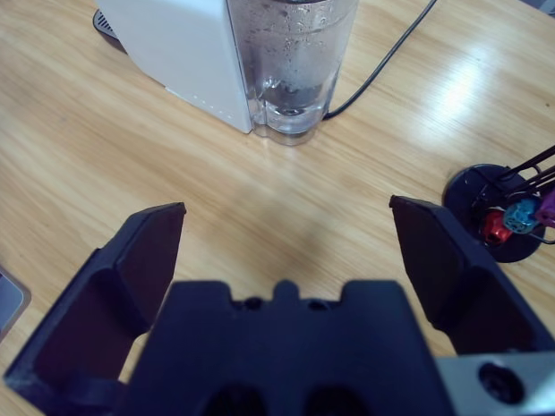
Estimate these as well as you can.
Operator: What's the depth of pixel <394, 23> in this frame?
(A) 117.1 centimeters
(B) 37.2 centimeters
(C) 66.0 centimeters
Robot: (B) 37.2 centimeters
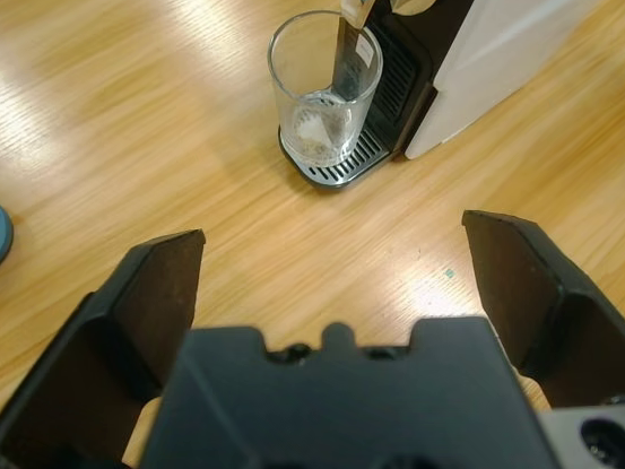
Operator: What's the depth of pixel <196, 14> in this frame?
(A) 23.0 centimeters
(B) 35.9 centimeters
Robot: (B) 35.9 centimeters
